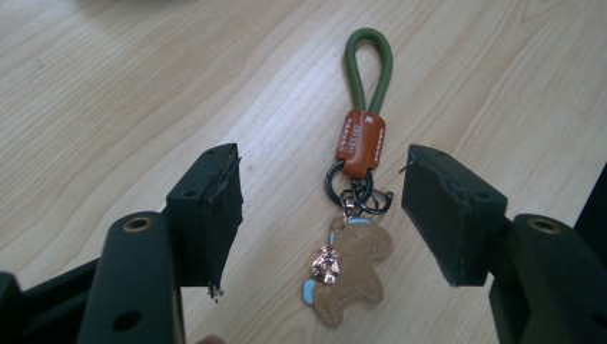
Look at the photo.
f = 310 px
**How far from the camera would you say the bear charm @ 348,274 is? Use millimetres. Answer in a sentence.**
The bear charm @ 348,274 appears at a camera distance of 168 mm.

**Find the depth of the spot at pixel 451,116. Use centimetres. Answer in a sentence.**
The camera is separated from the spot at pixel 451,116 by 20.6 cm.

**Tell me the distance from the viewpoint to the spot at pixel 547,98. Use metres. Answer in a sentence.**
The estimated depth of the spot at pixel 547,98 from the camera is 0.218 m.

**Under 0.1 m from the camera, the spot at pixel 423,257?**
no

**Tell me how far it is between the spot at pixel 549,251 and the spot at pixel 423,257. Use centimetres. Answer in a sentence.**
The segment joining the spot at pixel 549,251 and the spot at pixel 423,257 has a length of 12.1 cm.

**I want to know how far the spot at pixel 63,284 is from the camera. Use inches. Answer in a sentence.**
Relative to the camera, the spot at pixel 63,284 sits at a depth of 2.6 in.

